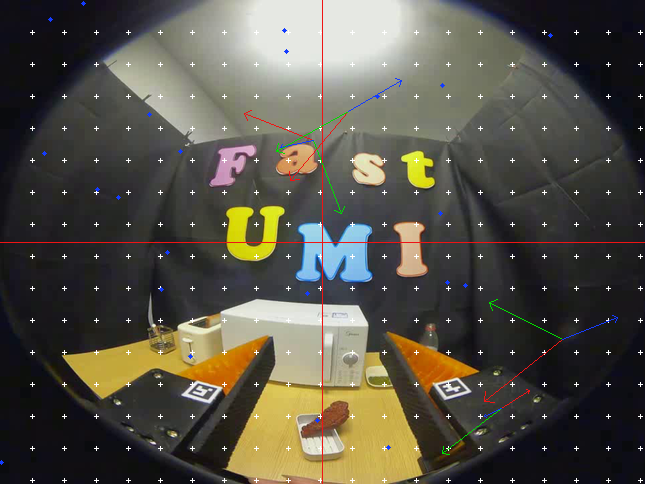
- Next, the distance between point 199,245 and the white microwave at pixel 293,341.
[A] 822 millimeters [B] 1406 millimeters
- A
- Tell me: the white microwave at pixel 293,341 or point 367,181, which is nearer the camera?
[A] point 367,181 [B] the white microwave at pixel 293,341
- B
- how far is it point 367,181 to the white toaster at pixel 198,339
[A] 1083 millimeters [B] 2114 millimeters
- A
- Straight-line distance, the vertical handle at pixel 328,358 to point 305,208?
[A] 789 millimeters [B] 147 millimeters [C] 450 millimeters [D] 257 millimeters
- A
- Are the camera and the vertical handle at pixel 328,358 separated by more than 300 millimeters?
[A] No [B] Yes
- B
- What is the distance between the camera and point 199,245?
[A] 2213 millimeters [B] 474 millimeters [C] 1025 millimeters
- C
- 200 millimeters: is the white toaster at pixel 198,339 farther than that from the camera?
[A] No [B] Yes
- B
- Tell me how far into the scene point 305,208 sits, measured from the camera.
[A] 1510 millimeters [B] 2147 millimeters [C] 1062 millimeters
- C
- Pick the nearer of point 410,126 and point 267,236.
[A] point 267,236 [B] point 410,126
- A
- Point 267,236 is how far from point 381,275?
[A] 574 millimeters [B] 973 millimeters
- A
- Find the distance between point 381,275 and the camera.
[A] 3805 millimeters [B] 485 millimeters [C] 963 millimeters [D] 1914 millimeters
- C
